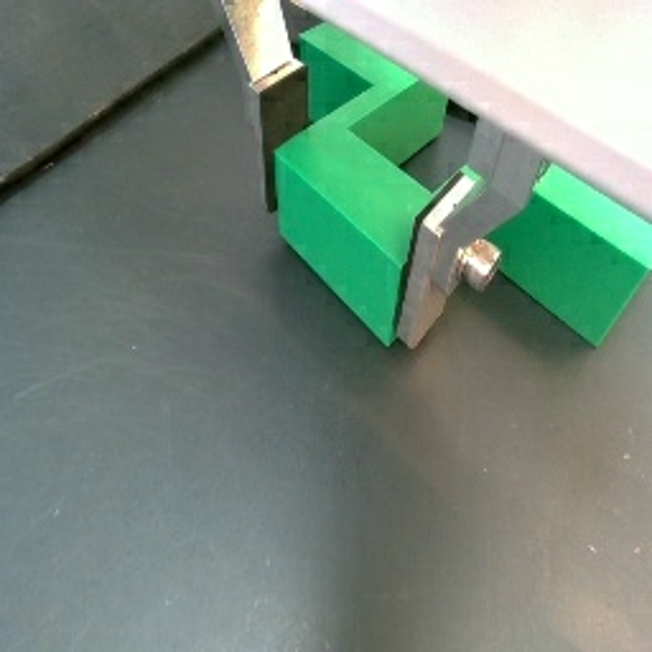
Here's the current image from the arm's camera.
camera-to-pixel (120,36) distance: 9 inches
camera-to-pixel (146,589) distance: 4 inches
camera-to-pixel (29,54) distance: 8 inches
